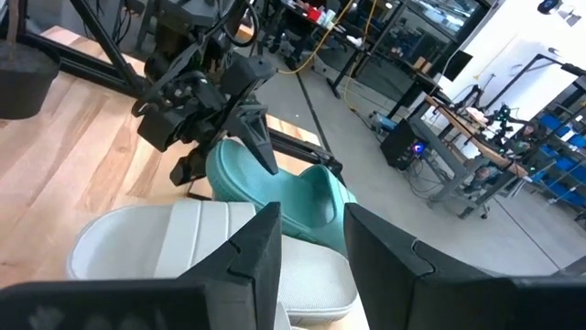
Of point column 406, row 164 and point column 132, row 100, the camera is farther from point column 406, row 164.
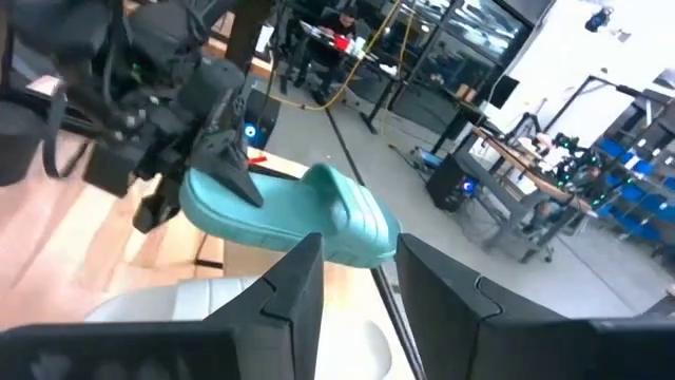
Of point column 273, row 145 and point column 350, row 134, the camera is farther from point column 350, row 134.
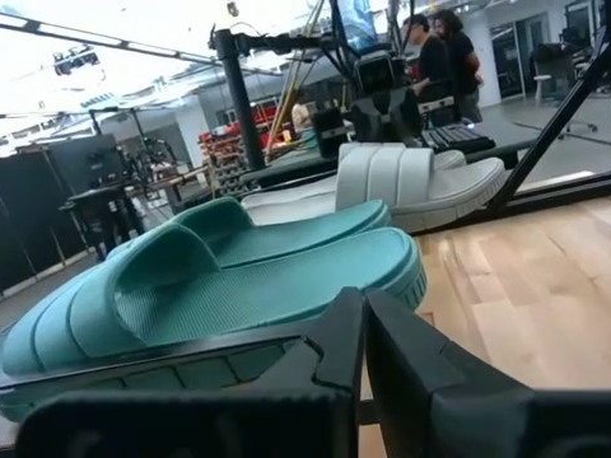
Of point column 187, row 242 and point column 111, row 88, the camera is farther from point column 111, row 88.
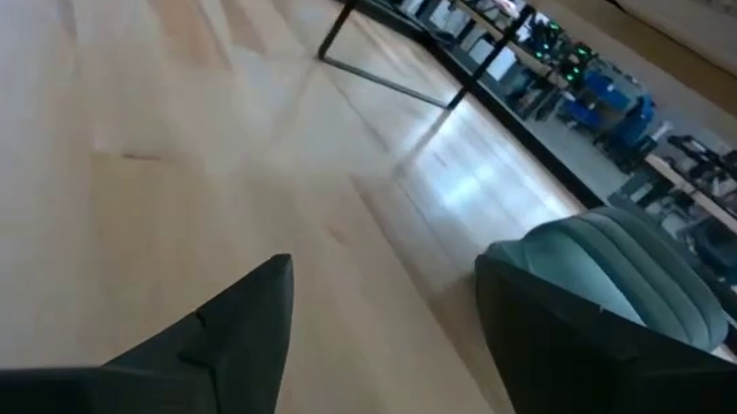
Of point column 54, row 55 and point column 589, row 348, the camera is farther from point column 54, row 55.
